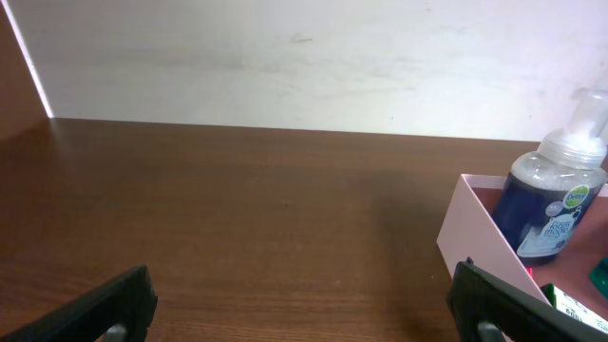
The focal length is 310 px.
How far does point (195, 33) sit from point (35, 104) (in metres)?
0.372

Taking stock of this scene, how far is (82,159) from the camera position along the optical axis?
0.498 meters

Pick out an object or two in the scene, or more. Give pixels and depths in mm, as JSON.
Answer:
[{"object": "box wall", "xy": [475, 242], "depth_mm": 271}, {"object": "white wall", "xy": [285, 57], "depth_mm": 567}]

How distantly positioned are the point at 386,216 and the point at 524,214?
0.157 m

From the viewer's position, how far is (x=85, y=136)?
573mm

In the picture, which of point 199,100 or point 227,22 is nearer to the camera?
point 227,22

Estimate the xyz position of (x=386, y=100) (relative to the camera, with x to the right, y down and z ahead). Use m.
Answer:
(0.155, -0.138, 0.595)

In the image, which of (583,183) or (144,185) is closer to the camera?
(583,183)

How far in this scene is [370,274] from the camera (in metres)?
0.315

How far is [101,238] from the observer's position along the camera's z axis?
34.3cm

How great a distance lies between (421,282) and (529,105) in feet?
1.570

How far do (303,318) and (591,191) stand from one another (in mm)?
268

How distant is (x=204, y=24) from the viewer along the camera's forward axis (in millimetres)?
547

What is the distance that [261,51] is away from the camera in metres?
0.564

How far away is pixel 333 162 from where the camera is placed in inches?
20.38

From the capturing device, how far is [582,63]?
539 millimetres

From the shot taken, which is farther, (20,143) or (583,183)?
(20,143)

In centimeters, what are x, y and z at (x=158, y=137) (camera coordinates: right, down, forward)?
(-27.9, -6.5, 58.0)
